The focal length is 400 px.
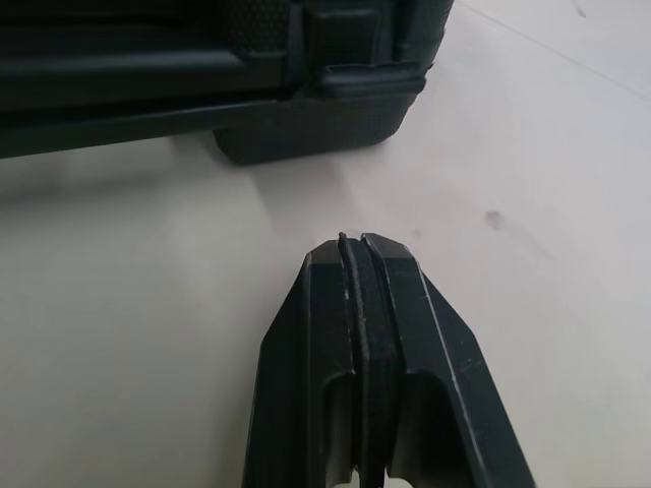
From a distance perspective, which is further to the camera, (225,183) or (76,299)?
(225,183)

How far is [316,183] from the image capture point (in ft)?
0.444

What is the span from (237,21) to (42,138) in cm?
4.7

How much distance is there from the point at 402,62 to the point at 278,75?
0.036 metres

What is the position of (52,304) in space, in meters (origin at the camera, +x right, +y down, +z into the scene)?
(-0.065, 0.014, 0.096)

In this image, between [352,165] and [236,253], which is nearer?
[236,253]

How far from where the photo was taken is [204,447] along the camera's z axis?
3.35 inches

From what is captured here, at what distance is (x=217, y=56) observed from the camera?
0.279 feet

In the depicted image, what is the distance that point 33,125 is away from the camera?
3.17 inches

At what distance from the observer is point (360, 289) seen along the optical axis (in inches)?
2.64

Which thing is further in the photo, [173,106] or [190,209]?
[190,209]

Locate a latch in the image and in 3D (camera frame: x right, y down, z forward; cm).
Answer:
(351, 41), at (0.7, -4.8, 9.4)

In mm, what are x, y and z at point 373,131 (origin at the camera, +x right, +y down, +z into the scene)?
(17, -37, 132)

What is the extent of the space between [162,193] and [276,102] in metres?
0.045

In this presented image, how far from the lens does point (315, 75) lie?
9.7cm

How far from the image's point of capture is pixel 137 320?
0.098 meters

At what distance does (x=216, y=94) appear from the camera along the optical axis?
92 millimetres

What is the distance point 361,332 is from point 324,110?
0.071 metres
